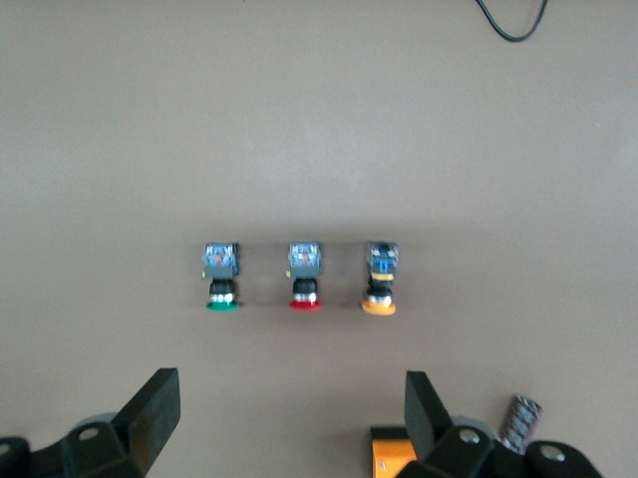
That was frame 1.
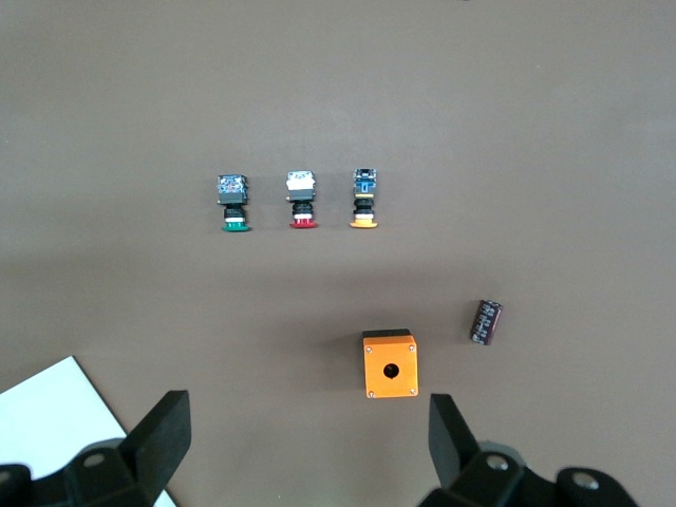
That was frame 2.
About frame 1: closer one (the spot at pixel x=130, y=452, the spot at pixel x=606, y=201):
the spot at pixel x=130, y=452
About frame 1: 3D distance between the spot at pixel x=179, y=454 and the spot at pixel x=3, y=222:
0.36 meters
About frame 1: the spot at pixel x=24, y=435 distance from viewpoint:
0.50 meters
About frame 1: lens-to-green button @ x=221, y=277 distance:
0.44 meters
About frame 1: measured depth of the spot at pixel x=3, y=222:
0.46 meters
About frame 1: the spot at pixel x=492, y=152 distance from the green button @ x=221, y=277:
0.34 meters
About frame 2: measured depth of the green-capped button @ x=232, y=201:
0.57 meters
